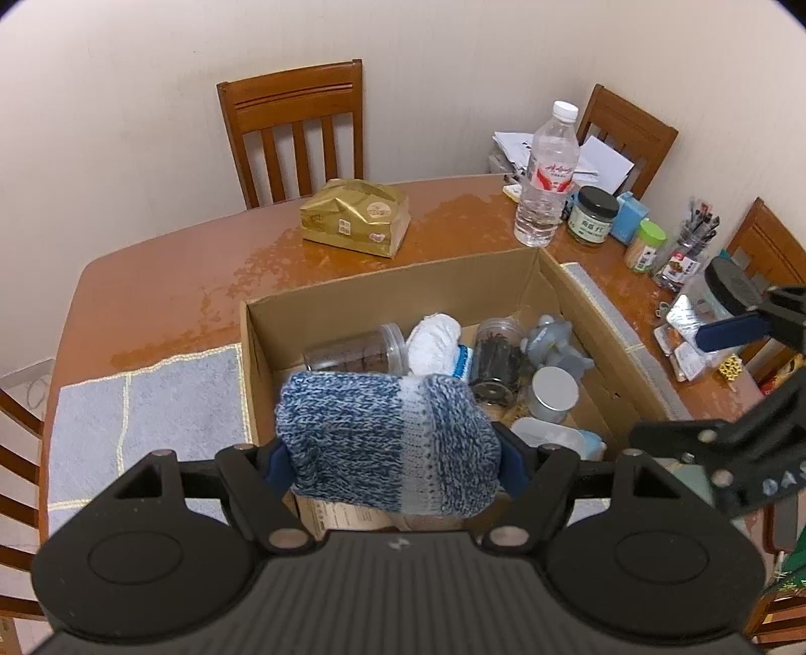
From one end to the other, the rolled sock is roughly 7.3cm.
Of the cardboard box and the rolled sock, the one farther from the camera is the cardboard box.
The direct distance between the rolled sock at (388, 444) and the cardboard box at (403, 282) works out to 23.0cm.
